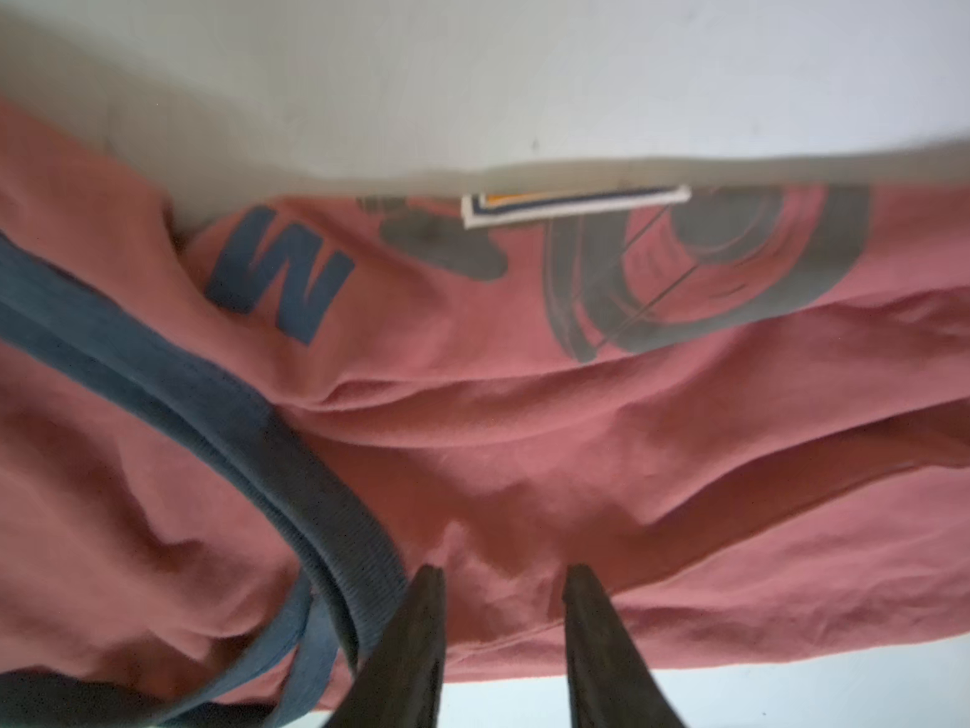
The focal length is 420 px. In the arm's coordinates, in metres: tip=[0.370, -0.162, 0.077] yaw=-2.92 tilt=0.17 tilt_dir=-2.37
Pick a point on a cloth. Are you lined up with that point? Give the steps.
Cloth: at (765, 400)
Where the gripper would land: (479, 448)
Offset right in the picture ~ 0.095 m
Offset up in the picture ~ 0.017 m
Picture right, in the arm's axes = (cos(yaw), sin(yaw)) = (cos(-2.92), sin(-2.92)) = (-0.976, -0.220)
Picture up, in the arm's axes = (-sin(yaw), cos(yaw)) = (0.220, -0.976)
Move = offset right * picture right + offset up * picture up = 0.095 * (-0.976, -0.220) + 0.017 * (0.220, -0.976) = (-0.089, -0.037) m
Goal = tip + move = (0.370, -0.162) + (-0.089, -0.037) = (0.281, -0.199) m
Length of the move = sqrt((-0.089)**2 + (-0.037)**2) = 0.096 m
Lined up (within 0.02 m)? 0.096 >= 0.02, so no
